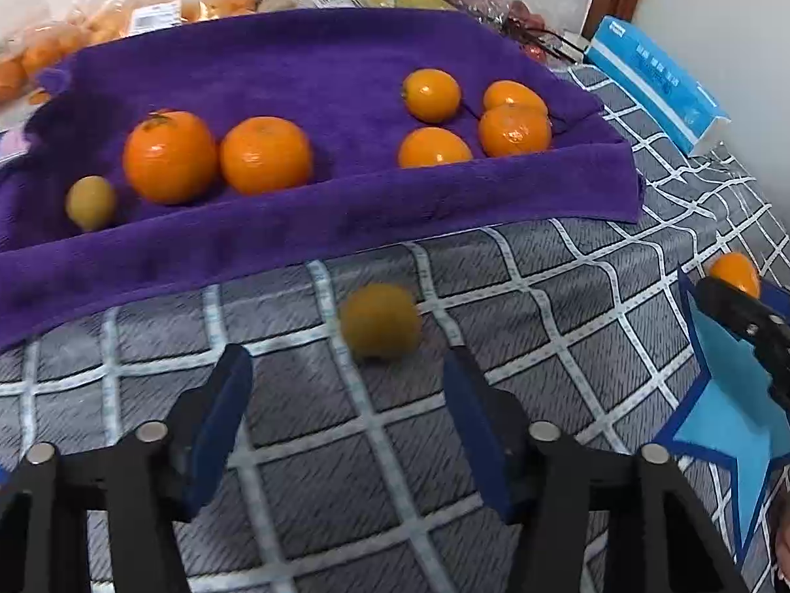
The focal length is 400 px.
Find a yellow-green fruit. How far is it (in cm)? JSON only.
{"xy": [380, 323], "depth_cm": 13.0}
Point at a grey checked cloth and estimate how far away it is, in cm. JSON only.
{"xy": [344, 527], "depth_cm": 9.9}
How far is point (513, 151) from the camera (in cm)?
19.6
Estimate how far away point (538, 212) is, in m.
0.190
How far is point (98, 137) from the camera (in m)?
0.201
